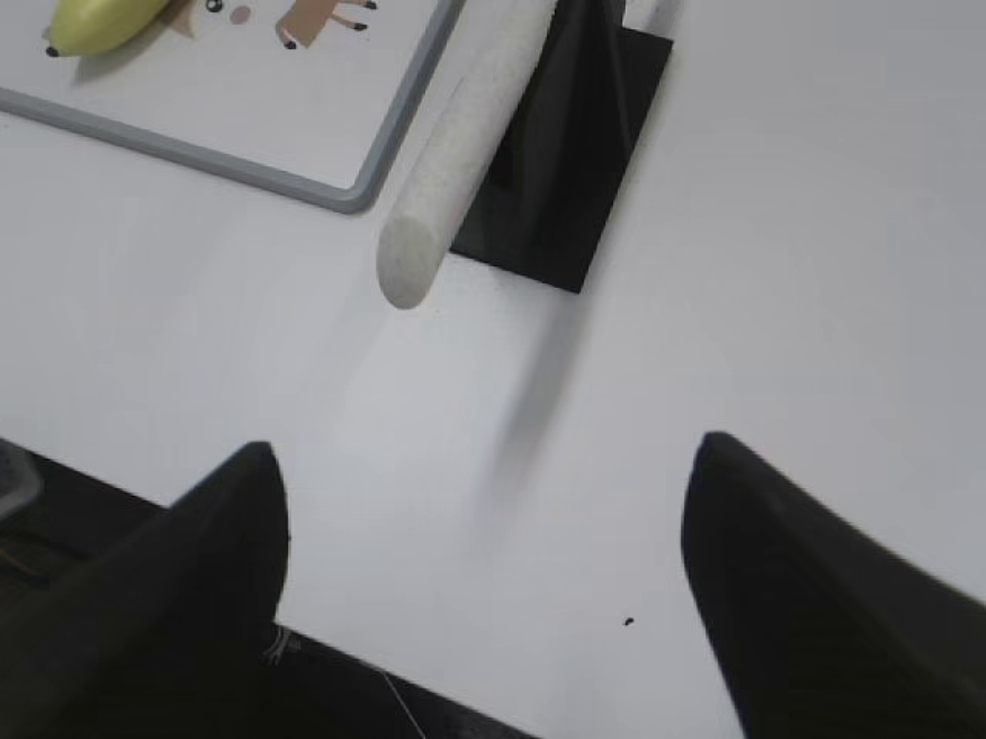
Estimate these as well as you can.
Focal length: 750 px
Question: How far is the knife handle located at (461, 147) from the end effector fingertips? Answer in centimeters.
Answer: 12.9 cm

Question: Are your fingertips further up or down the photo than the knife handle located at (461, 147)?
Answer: down

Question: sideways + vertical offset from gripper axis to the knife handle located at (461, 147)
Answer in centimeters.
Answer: left by 0.5 cm, up by 3.4 cm

